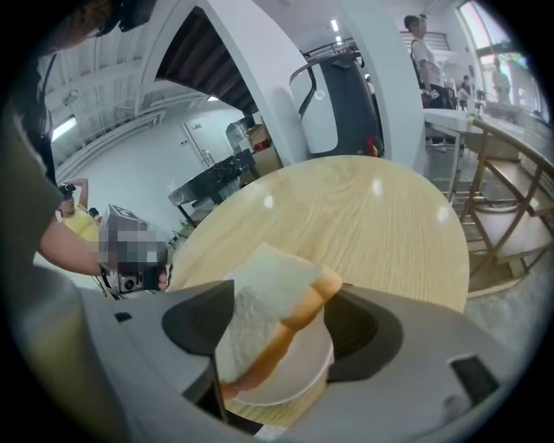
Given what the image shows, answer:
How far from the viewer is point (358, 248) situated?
0.422ft

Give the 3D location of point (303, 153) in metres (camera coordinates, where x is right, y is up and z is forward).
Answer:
(0.271, 0.708, 1.291)

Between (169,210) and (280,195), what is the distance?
3.171 metres

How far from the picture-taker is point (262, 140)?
4.686 feet

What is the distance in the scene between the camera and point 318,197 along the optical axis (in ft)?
0.784

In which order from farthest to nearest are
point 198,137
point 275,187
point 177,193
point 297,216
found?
point 198,137 → point 177,193 → point 275,187 → point 297,216

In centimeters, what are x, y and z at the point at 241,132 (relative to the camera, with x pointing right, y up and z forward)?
(-60.6, 144.1, 188.8)

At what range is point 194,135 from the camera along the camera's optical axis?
2.654 meters

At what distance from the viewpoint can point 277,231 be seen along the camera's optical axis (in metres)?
0.213

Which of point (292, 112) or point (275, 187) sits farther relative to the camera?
point (292, 112)

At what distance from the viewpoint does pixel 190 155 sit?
2683mm

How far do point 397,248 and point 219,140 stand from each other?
168.39 inches

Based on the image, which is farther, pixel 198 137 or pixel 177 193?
pixel 198 137

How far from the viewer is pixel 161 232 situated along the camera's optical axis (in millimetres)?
2259

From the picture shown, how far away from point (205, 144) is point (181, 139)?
65.1cm

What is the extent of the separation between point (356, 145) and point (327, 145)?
243 mm

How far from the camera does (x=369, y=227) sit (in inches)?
5.61
